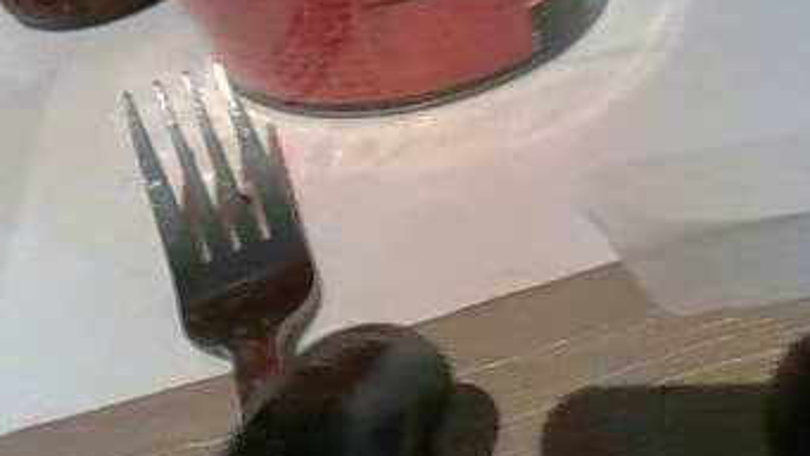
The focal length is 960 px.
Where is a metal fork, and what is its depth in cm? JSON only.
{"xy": [238, 255], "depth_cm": 18.2}
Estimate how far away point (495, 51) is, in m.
0.195
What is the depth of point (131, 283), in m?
0.185
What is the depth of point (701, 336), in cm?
15.0
